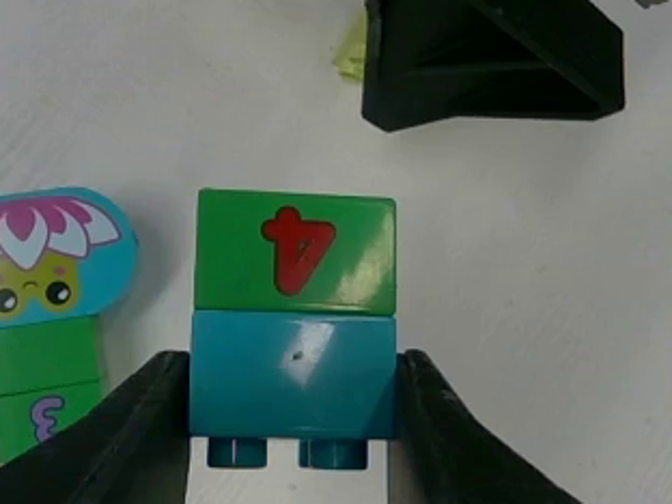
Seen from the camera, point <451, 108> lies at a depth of 0.234 m.
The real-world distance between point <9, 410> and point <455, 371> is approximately 0.146 m.
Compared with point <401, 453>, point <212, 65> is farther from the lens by 0.188 m.
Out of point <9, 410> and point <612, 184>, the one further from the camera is point <612, 184>.
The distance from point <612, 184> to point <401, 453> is 0.236 m.
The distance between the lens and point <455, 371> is 0.292 m.
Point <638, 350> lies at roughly 0.306 m from the camera.
